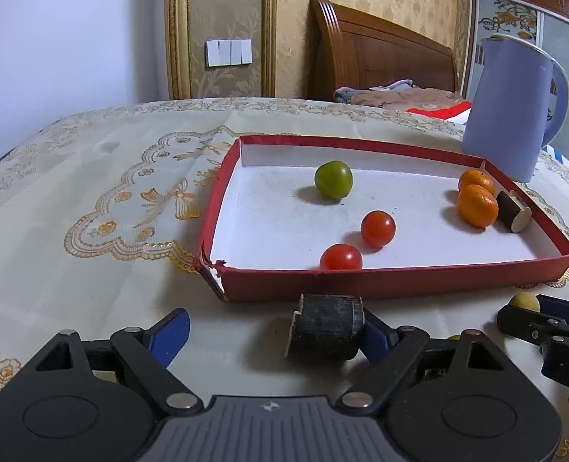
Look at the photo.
(1) closer one? point [392, 144] / point [383, 261]
Solution: Closer: point [383, 261]
(2) What's nearer the camera in this picture, point [331, 2] or point [121, 276]?
Solution: Point [121, 276] is nearer the lens.
(3) What's the difference between how far point [340, 2] is and how far point [161, 313] is from the camera, in centimetres?
Solution: Around 91.3 centimeters deeper.
